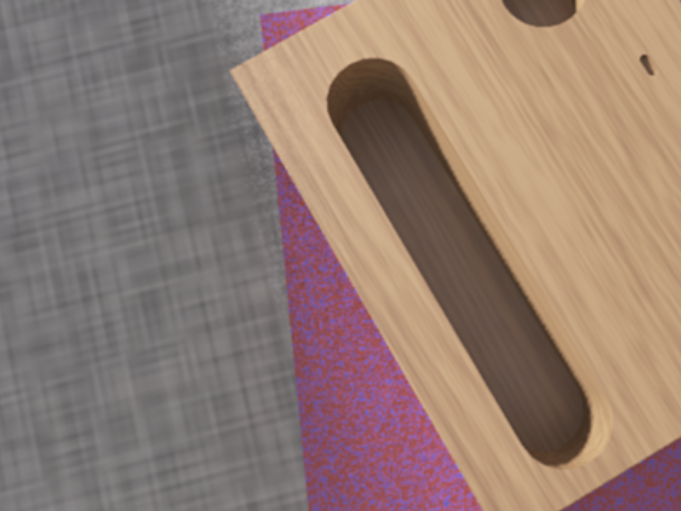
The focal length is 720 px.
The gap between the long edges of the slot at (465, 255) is 0.037 metres.
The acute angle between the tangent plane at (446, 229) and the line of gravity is 90 degrees.
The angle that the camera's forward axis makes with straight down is 10 degrees.
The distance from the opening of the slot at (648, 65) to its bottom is 0.004 metres.
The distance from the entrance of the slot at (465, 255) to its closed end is 0.049 metres.
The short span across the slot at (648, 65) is 0.004 metres.
